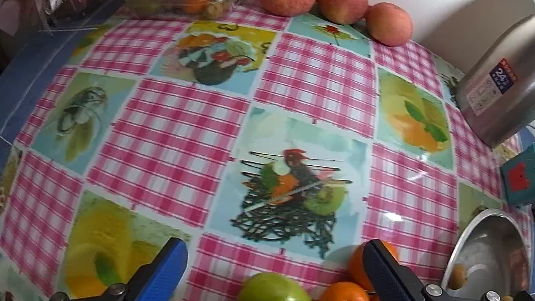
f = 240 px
- required jaw opening for the green fruit at pixel <327, 200>: 0.8 in.
- the green apple at pixel <273, 300> vs the green fruit at pixel <327, 200> farther: The green fruit.
